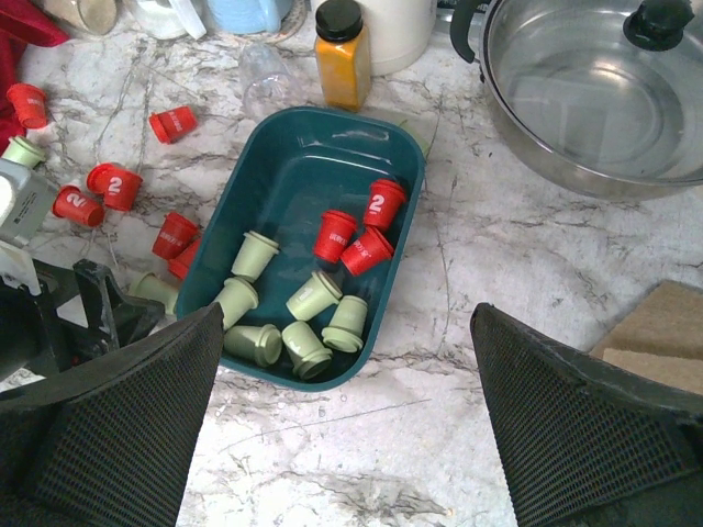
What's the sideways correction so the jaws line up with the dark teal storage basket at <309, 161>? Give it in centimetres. 4.1cm to the left
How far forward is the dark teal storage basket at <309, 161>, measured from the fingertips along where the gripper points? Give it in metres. 0.290m
